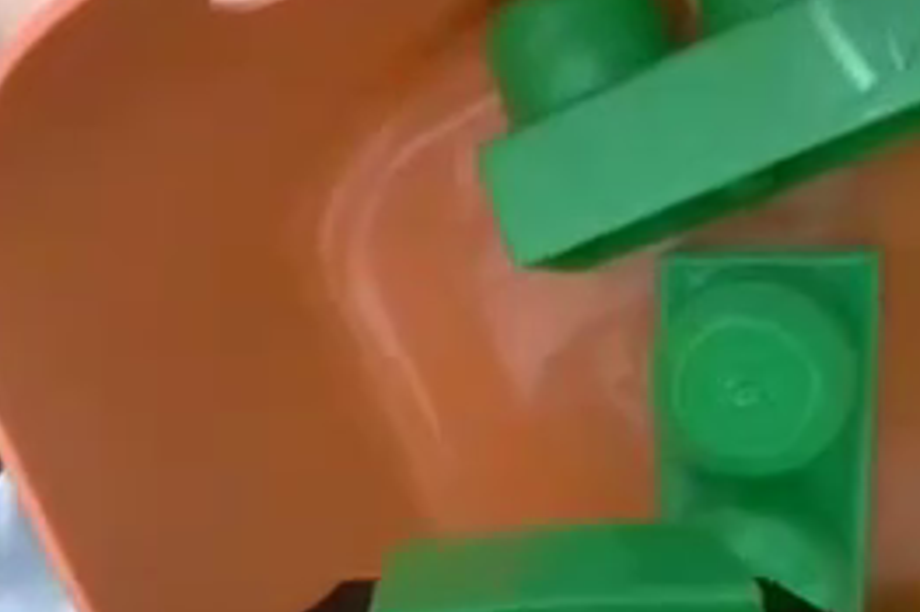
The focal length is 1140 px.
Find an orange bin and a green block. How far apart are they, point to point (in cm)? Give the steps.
Orange bin: at (285, 386), depth ≈ 20.1 cm
Green block: at (767, 344), depth ≈ 14.3 cm
Offset across the image ≈ 6.9 cm
Depth offset = 20.1 - 14.3 = 5.8 cm
Straight-line distance = √(offset across the image² + depth offset²) = √(6.9² + 5.8²) = 9.0 cm
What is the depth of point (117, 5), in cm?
13.1
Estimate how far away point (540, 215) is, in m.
0.160
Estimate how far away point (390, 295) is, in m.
0.210
